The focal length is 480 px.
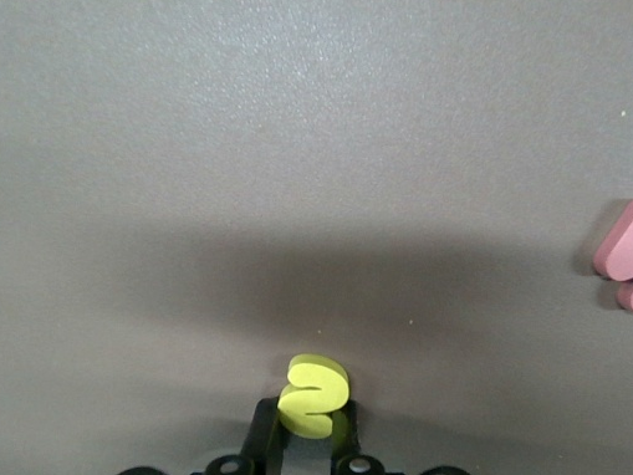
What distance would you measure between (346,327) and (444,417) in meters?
0.044

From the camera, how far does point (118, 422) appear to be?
160 millimetres

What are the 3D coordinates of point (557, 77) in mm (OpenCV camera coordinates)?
(70, -46, 137)

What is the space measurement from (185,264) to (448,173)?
0.277 ft

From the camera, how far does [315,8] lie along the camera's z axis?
5.42 inches

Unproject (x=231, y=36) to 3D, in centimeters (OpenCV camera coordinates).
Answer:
(-2.4, -5.8, 14.0)

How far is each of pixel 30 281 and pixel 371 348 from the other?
109 millimetres

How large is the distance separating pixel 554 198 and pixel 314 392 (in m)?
0.093

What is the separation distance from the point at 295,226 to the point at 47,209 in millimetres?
76

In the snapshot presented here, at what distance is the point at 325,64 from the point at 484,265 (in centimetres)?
7.7

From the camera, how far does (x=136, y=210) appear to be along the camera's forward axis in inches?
5.85

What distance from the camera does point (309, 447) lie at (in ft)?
0.516

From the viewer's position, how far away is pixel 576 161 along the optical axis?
140 mm

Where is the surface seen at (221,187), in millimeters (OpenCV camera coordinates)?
(-28, -15, 146)

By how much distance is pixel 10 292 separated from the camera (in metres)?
0.154

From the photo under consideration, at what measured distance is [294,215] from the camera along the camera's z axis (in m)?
0.147

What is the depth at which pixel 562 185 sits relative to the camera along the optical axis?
14.2cm

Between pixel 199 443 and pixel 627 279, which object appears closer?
pixel 627 279

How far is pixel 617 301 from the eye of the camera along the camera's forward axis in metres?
0.146

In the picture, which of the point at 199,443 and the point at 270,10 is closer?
the point at 270,10
